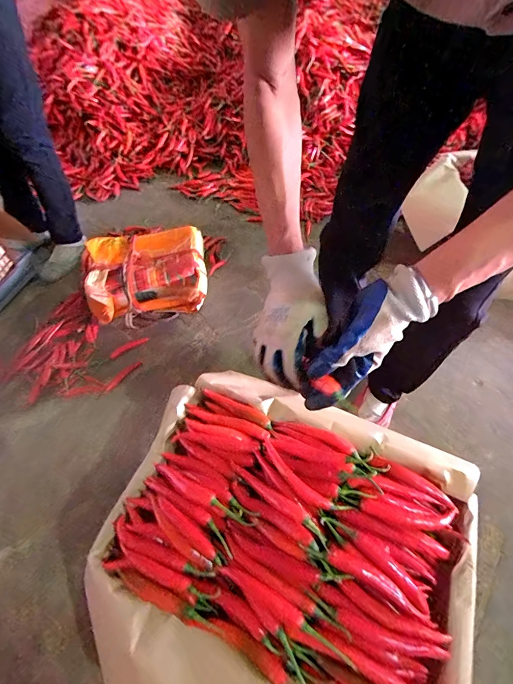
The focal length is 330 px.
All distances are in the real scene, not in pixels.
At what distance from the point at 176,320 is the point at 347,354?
802 mm

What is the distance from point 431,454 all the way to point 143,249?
95.9cm

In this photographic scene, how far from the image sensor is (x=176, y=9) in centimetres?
182.4

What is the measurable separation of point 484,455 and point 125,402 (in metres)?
0.902

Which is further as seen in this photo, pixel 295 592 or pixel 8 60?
pixel 8 60

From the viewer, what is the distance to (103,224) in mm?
1316

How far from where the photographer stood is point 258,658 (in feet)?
1.218

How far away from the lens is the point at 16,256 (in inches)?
43.24

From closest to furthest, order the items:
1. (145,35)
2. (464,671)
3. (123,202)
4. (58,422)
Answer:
(464,671) → (58,422) → (123,202) → (145,35)

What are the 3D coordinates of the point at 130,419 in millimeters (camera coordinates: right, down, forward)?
(-334, 205, 885)

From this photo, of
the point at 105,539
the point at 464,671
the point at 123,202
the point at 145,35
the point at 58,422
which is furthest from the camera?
the point at 145,35

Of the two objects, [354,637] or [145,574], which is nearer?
[354,637]

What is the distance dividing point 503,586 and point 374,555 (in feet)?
1.424

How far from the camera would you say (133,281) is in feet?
3.250

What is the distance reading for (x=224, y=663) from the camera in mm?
376

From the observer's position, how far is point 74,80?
153.0 centimetres

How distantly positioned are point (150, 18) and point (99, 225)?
1.284 meters

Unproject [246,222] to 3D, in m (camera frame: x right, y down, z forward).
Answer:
(-0.040, -0.474, 1.323)

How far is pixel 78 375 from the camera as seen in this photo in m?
0.946

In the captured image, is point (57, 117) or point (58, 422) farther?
point (57, 117)

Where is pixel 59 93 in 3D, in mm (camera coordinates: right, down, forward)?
(-936, -1184, 1598)

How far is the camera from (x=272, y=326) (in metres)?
0.383

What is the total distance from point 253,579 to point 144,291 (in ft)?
2.665
